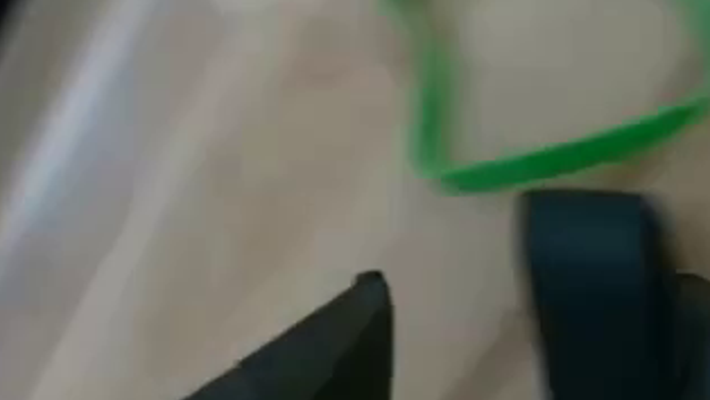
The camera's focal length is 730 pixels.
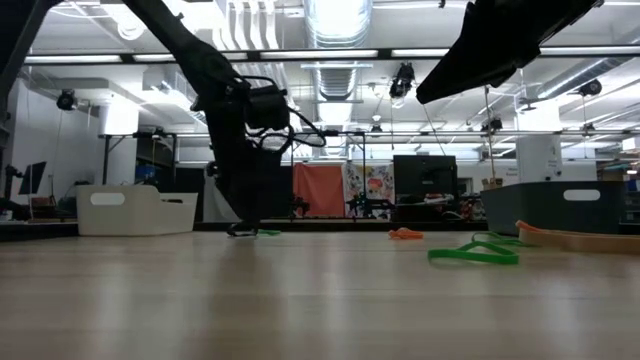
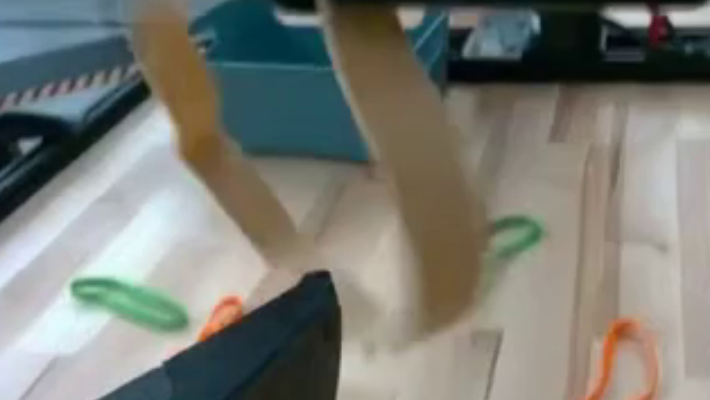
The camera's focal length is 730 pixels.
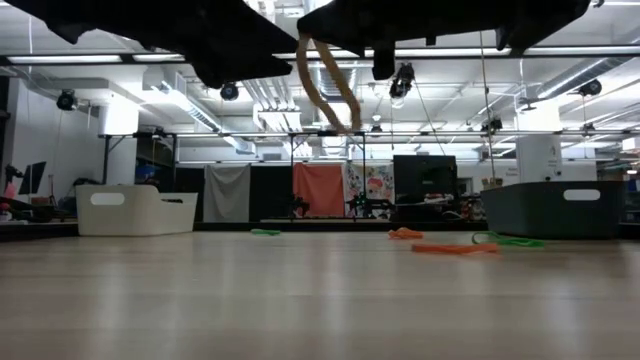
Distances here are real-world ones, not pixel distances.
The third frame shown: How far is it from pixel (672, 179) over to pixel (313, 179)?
The direct distance between pixel (672, 179) and pixel (313, 179) works out to 240 mm.
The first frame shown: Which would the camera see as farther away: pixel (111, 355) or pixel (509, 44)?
Between pixel (509, 44) and pixel (111, 355), the one that lies farther from the camera is pixel (111, 355).
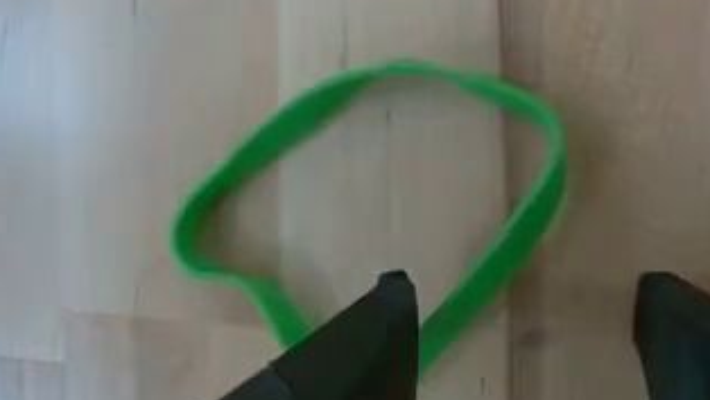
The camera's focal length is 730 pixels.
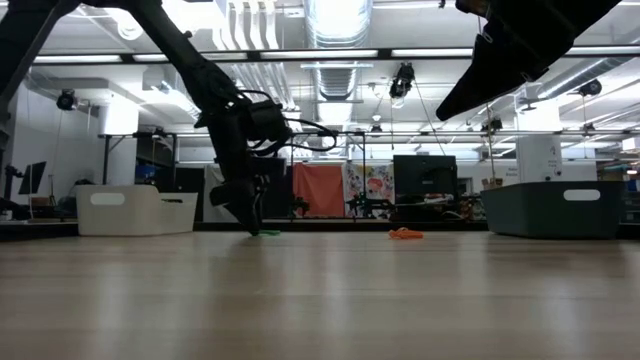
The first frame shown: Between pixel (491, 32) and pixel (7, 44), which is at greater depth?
Of pixel (491, 32) and pixel (7, 44), the more distant from the viewpoint is pixel (7, 44).
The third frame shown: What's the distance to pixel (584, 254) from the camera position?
Pixel (584, 254) is at a depth of 401 mm.
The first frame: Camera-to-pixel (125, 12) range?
Measured from the camera, pixel (125, 12) is 166 mm away.
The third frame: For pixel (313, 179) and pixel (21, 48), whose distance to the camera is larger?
Of the pair pixel (313, 179) and pixel (21, 48), the one farther out is pixel (21, 48).
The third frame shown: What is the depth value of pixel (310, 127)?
Pixel (310, 127) is at a depth of 512 mm.
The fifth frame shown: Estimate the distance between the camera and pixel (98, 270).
From where the picture was taken, pixel (98, 270) is about 137 mm away.
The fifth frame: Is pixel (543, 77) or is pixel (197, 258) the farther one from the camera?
Of the two, pixel (543, 77) and pixel (197, 258), the farther is pixel (197, 258).
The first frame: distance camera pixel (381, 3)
Looking through the camera, pixel (381, 3) is about 140 mm away.
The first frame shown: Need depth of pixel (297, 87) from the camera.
As far as I can tell, pixel (297, 87) is 149 mm from the camera.
